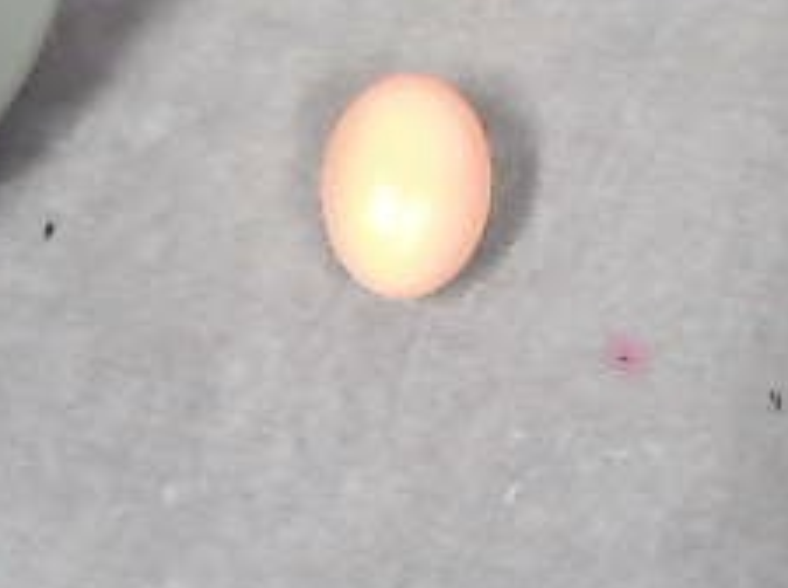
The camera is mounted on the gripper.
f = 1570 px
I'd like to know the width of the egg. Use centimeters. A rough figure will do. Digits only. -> 4
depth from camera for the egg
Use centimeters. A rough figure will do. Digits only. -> 38
